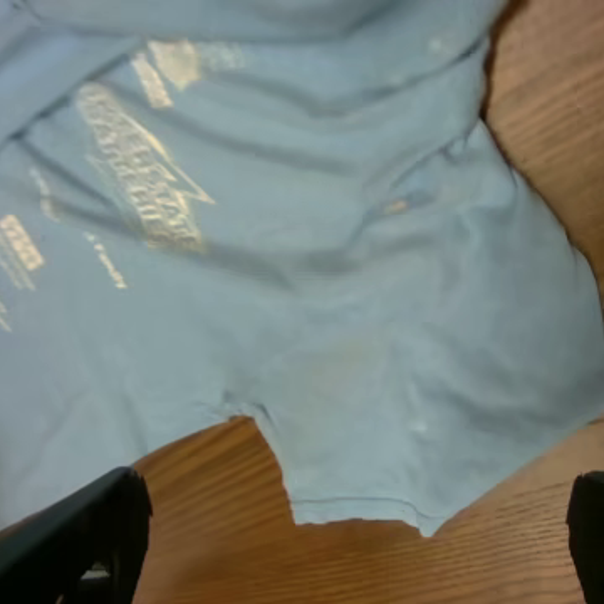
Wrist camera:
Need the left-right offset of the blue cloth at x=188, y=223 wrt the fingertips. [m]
Left: 0.102 m

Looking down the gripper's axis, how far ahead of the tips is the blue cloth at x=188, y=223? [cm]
24.0 cm

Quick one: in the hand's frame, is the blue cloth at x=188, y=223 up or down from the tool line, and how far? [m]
Down: 0.022 m

